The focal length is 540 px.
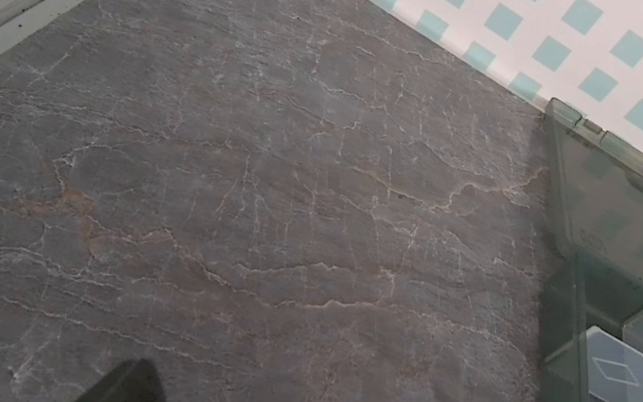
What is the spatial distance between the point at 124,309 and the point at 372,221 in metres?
0.153

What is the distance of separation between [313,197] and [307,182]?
1.0cm

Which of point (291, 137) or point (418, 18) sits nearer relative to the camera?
point (291, 137)

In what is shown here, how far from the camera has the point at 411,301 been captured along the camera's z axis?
35.1 cm

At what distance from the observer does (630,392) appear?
0.340m

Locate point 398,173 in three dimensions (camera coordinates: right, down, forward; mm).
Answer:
(59, -20, 401)

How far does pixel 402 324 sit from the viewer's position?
340 mm

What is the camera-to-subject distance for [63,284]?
0.292 metres

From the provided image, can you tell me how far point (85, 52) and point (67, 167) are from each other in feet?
0.271

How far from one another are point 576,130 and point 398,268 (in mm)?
279

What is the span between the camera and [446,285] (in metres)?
0.365

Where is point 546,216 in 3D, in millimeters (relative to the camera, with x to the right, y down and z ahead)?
(191, 13, 436)

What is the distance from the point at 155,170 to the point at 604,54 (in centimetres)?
42.6

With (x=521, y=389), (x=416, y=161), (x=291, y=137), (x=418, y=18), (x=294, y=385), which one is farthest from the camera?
(x=418, y=18)

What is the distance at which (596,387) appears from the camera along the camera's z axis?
0.349 meters

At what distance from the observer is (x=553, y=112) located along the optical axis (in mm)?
493

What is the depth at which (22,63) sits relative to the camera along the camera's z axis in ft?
1.122

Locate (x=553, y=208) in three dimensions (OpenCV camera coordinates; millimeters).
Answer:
(194, 6, 428)

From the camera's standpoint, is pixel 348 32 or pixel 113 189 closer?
pixel 113 189

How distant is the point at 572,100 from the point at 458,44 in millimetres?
137

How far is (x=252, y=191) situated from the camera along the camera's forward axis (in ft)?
1.154

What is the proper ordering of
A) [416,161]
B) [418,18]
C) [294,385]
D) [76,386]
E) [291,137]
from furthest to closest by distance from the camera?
[418,18]
[416,161]
[291,137]
[294,385]
[76,386]

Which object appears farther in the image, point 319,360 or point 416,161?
point 416,161
